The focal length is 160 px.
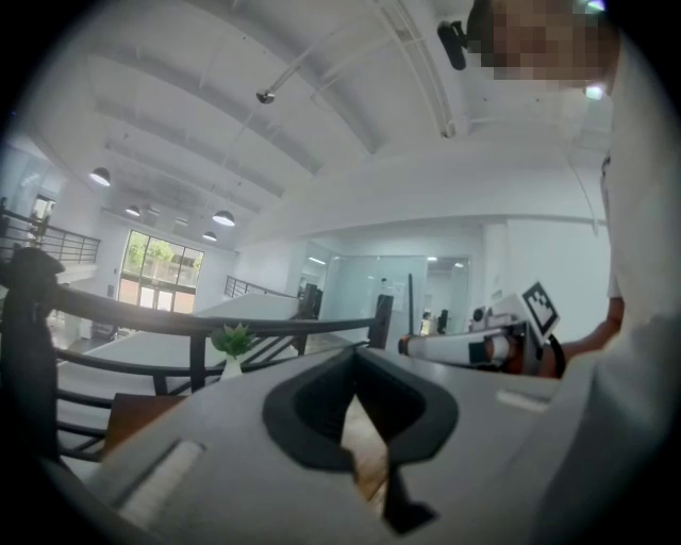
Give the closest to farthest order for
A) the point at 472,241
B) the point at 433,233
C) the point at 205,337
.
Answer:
the point at 205,337 < the point at 472,241 < the point at 433,233

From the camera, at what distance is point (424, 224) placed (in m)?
1.876

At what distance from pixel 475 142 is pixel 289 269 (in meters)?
4.171

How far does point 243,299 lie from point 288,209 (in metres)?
2.712

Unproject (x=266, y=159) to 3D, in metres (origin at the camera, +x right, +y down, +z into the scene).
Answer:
(-1.896, -2.585, 3.021)

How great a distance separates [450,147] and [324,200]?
2.319 meters

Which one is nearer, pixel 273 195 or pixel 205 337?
pixel 205 337

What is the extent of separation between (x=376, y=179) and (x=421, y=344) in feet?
8.837

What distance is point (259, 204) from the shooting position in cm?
478.8

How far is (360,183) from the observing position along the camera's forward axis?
250.8 centimetres

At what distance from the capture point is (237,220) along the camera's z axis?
5.465 metres

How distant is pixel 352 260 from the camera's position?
4951mm

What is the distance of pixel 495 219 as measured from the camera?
4.306 feet

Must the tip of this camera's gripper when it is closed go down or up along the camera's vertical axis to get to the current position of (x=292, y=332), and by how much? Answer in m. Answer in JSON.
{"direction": "down", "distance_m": 0.280}

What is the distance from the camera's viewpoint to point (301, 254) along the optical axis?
12.923ft

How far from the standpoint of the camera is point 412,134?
1.995 m

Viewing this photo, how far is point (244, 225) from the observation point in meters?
5.715

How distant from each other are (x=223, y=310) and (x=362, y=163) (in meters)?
3.191

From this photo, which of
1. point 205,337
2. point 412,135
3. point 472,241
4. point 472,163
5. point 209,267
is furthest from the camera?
point 209,267

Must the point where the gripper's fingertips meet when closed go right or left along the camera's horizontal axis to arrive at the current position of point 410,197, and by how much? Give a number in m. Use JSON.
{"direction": "right", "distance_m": 0.778}

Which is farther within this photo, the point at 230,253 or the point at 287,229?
the point at 230,253

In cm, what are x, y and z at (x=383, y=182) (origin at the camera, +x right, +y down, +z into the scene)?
(51.7, -134.5, 222.5)

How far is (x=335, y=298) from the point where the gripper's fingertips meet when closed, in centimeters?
494.6

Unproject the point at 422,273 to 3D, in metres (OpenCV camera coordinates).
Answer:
(1.780, 0.035, 3.699)

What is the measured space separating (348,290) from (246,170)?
14.292 ft

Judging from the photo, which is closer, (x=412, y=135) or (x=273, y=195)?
(x=412, y=135)

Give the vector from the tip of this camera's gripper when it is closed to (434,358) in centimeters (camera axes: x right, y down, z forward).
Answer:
(7.4, 3.0, 2.4)
